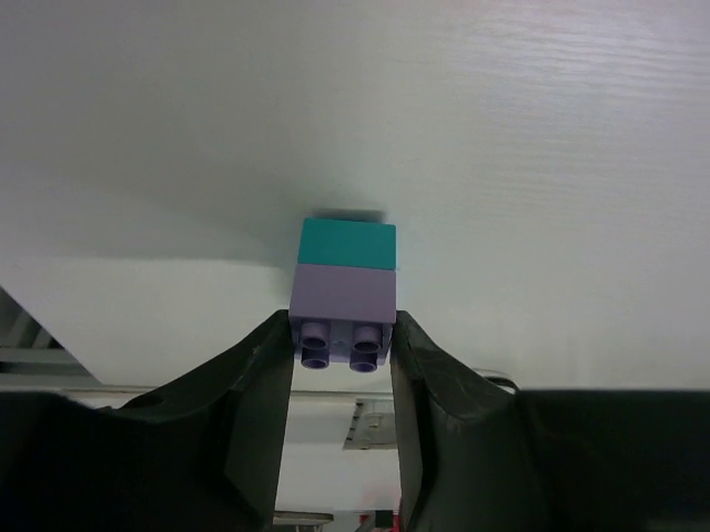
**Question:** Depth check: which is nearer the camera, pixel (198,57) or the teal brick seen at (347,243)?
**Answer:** Pixel (198,57)

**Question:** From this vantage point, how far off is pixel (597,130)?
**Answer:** Roughly 0.129 m

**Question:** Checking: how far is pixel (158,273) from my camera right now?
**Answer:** Roughly 0.188 m

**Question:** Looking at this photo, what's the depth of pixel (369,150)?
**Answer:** Roughly 0.135 m

